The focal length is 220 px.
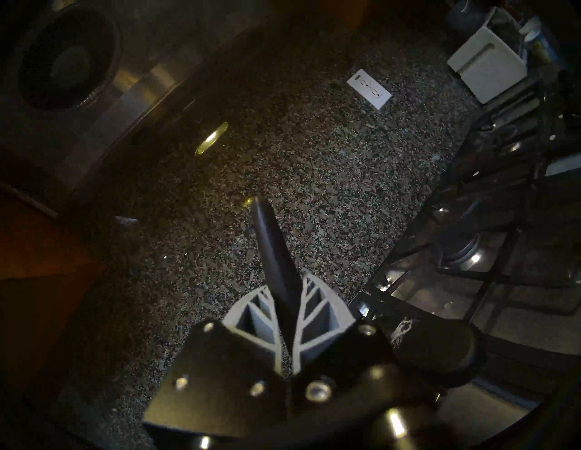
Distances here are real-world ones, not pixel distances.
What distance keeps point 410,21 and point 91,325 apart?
1.269 metres

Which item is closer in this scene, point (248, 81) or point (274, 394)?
point (274, 394)

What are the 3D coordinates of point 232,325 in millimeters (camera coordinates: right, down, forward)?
(-20, 38, 80)

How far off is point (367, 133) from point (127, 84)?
54.7 centimetres

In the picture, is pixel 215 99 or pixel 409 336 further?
pixel 215 99

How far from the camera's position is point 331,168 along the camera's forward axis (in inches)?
20.08

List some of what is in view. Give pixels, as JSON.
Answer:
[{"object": "ladle handle", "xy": [271, 248]}]

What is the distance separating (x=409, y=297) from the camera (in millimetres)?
306

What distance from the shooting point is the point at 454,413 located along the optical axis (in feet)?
0.495

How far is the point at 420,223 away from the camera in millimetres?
422

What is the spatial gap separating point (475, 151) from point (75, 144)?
83.6 centimetres

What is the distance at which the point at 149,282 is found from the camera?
0.442 meters

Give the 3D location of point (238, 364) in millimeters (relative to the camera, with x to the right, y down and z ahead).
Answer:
(-14, 42, 62)

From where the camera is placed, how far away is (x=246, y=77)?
0.505 meters

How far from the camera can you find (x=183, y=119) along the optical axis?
1.567 ft

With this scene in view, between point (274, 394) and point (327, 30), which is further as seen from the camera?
point (327, 30)

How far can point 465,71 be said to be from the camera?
21.48 inches

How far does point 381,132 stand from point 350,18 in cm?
36.8
